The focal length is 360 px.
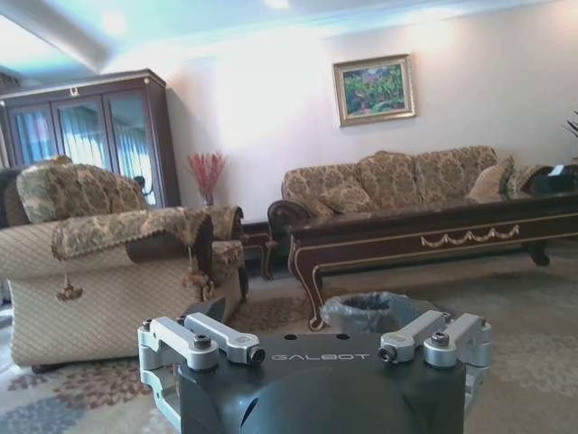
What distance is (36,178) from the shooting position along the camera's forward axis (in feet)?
5.082

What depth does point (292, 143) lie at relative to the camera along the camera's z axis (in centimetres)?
376.7

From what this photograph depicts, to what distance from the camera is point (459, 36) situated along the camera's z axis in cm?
362.3

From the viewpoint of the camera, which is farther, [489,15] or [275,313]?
[489,15]

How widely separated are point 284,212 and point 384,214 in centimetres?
127.3

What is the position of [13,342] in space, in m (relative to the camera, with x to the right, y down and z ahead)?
(-1.239, 0.529, 1.570)

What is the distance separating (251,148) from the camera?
3791mm

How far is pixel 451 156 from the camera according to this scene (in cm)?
339.6

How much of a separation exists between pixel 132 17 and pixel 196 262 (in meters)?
2.891

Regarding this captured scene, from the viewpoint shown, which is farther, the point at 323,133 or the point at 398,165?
the point at 323,133

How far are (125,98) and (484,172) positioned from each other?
3.432m

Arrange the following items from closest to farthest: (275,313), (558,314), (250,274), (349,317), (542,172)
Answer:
(349,317) < (558,314) < (275,313) < (542,172) < (250,274)

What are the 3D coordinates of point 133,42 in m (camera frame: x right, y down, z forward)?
(-1.666, -1.900, 3.707)

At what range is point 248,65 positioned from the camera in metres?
3.749

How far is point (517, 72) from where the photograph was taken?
3.610 metres

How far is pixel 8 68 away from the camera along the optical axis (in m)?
3.506

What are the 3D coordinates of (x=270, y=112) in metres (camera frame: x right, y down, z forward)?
(-0.225, -1.165, 3.762)

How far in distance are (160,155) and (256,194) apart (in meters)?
1.029

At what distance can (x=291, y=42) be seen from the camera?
371.6 cm

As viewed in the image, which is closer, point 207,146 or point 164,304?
point 164,304

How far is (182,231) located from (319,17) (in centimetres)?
319.4

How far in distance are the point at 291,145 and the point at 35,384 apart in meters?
2.929

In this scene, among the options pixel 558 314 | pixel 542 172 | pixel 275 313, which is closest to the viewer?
pixel 558 314
